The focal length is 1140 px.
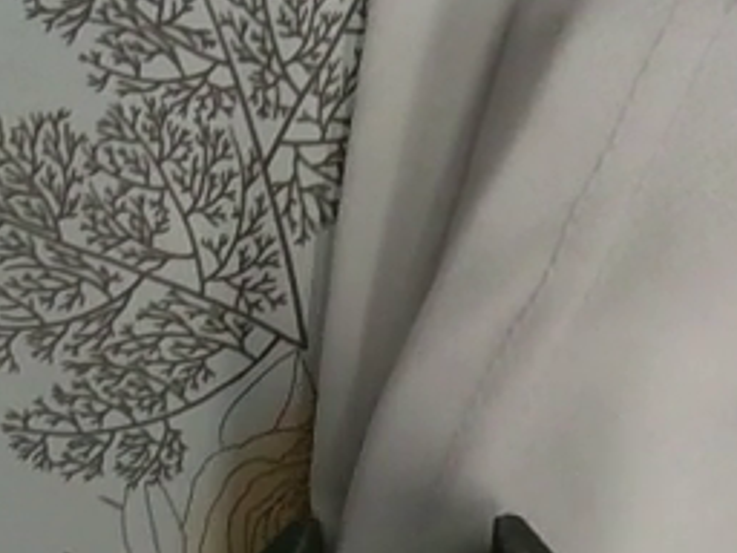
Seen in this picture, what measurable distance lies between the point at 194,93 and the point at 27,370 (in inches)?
1.61

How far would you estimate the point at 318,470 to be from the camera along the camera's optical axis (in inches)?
5.84

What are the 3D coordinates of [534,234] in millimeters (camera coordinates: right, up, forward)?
(21, 5, 142)

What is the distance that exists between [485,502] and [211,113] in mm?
61

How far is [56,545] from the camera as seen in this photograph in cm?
14.8

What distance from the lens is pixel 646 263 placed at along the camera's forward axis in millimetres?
145

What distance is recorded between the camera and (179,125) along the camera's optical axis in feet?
0.470

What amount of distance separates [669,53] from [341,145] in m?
0.042

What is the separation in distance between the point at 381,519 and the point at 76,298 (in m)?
0.048

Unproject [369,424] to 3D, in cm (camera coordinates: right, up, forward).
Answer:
(0.0, -1.9, 14.5)

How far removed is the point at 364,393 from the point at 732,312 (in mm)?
50

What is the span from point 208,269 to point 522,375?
42 mm

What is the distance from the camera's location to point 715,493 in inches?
5.98

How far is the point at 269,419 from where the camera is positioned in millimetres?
148

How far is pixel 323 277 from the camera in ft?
0.482

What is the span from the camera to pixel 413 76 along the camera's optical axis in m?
0.144

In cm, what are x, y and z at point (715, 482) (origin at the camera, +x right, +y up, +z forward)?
(4.8, -2.8, 15.2)

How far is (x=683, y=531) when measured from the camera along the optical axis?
0.152 metres
